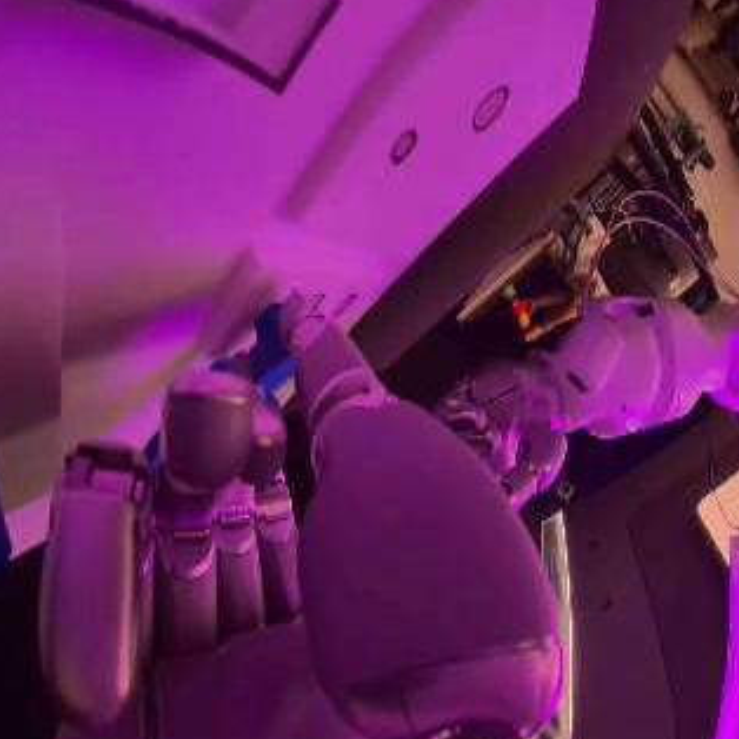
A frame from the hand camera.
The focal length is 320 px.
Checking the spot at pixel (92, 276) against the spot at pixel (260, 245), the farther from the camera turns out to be the spot at pixel (260, 245).
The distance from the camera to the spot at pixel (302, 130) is 84 mm.
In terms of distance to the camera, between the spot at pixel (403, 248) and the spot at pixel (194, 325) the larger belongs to the spot at pixel (403, 248).
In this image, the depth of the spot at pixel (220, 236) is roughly 93 mm.
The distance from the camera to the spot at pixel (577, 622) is 1517 mm.
